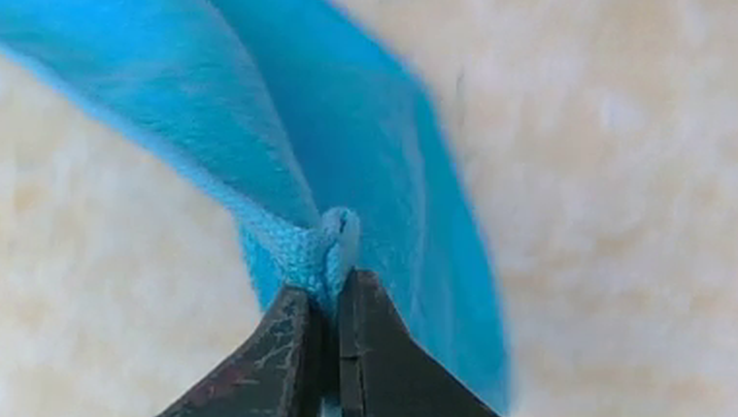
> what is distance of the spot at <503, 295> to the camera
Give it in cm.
Somewhere near 34.7 centimeters.
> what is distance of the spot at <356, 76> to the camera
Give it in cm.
Somewhere near 35.0 centimeters.
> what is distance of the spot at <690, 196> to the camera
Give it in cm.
Somewhere near 35.6 centimeters.
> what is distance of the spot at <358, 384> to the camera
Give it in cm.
Somewhere near 9.3 centimeters.
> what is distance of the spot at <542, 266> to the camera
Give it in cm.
Somewhere near 34.9 centimeters.
